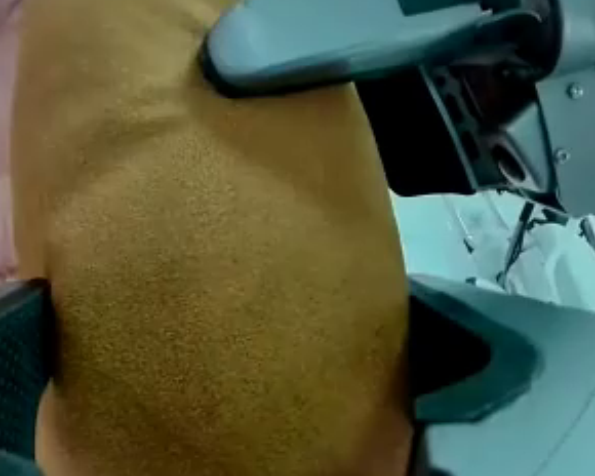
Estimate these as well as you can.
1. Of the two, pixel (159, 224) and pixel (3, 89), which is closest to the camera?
Pixel (159, 224)
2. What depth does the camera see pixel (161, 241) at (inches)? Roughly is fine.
3 inches
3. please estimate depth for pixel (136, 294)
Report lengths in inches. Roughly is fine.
3 inches
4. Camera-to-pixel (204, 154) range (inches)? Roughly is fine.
3 inches
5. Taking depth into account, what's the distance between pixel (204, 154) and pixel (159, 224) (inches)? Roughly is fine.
1 inch
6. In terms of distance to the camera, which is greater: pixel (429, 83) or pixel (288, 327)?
Pixel (429, 83)
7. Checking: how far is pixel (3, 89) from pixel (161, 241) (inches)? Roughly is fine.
13 inches
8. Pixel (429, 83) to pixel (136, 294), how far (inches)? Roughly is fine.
6 inches
